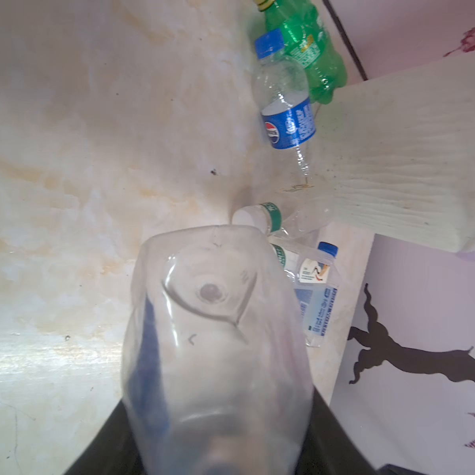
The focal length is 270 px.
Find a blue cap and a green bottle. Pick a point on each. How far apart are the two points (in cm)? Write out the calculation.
Blue cap: at (268, 43), depth: about 27.8 cm
Green bottle: at (291, 15), depth: about 28.3 cm
Offset in the image plane: about 4.1 cm
Depth offset = 28.3 - 27.8 = 0.5 cm
Straight-line distance = sqrt(offset in the image plane^2 + depth offset^2) = sqrt(4.1^2 + 0.5^2) = 4.1 cm
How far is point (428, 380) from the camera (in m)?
0.608
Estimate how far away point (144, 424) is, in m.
0.074
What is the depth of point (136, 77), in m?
0.232
